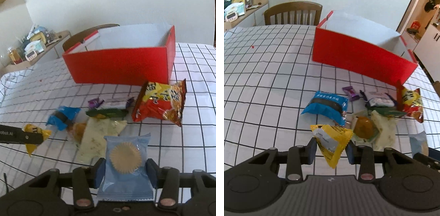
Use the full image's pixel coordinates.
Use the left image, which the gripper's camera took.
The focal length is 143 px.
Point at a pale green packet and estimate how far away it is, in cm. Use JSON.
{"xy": [98, 139], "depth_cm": 21.4}
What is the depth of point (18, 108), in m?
0.414
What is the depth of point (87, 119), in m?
0.300
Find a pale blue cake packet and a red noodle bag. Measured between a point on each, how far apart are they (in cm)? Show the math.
Pale blue cake packet: at (126, 166), depth: about 12.4 cm
Red noodle bag: at (160, 103), depth: about 22.4 cm
Gap in the image plane: about 9.2 cm
Depth gap = 22.4 - 12.4 = 10.0 cm
Distance = sqrt(gap in the image plane^2 + depth gap^2) = sqrt(9.2^2 + 10.0^2) = 13.6 cm
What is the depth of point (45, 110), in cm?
36.1
